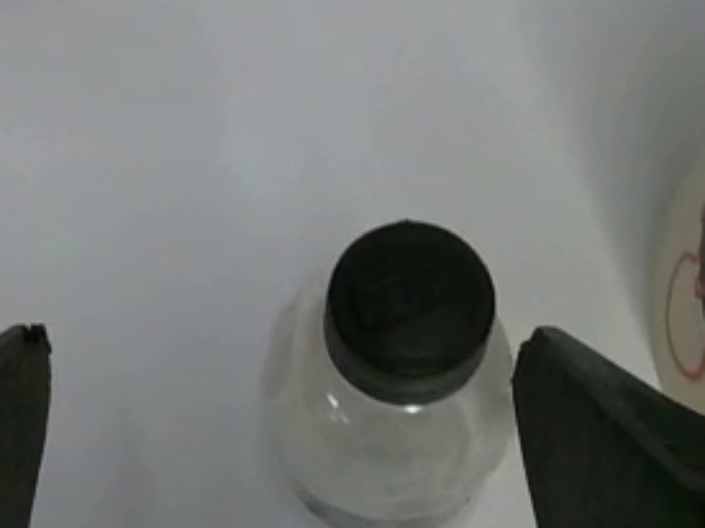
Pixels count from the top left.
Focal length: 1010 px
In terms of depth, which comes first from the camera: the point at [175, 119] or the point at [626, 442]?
the point at [626, 442]
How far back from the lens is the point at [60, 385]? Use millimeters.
approximately 325 mm
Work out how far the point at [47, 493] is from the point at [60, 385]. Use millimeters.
approximately 34 mm
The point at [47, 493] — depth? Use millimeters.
approximately 312 mm
